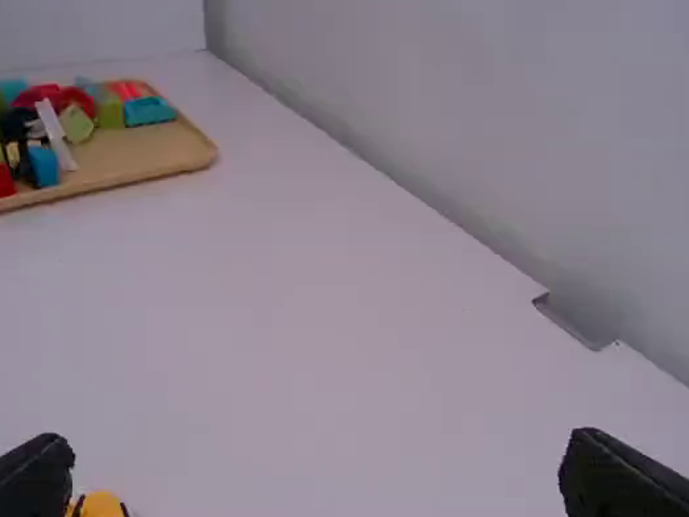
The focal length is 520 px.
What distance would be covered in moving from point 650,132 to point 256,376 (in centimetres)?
33.0

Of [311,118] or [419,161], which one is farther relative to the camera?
[311,118]

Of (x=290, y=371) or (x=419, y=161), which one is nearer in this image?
(x=290, y=371)

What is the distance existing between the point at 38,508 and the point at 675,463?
37.0 centimetres

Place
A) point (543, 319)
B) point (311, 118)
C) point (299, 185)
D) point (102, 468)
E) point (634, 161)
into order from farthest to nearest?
point (311, 118) > point (299, 185) > point (543, 319) > point (634, 161) > point (102, 468)

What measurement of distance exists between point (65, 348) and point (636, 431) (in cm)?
38.7

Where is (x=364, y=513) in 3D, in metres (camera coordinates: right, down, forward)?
(0.011, 0.138, 0.277)

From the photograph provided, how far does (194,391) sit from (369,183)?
324mm

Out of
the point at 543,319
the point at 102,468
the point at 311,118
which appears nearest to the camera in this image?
the point at 102,468

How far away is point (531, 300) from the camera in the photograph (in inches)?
17.57

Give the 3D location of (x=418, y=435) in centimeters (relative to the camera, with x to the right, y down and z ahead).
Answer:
(4.6, 11.1, 32.2)

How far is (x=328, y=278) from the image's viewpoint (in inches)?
17.01

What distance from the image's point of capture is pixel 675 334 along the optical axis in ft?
1.329

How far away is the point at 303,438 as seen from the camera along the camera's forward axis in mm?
309

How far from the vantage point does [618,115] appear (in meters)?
0.398

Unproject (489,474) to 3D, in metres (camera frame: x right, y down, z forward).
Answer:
(0.086, 0.128, 0.307)

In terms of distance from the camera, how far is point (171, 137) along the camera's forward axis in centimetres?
59.9

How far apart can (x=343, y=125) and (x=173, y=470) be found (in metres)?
0.494

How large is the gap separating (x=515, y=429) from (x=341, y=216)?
258 mm

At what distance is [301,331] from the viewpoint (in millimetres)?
380

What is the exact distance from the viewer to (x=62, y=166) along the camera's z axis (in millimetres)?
511

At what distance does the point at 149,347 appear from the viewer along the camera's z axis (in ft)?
1.147

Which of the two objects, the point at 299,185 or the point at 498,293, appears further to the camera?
the point at 299,185
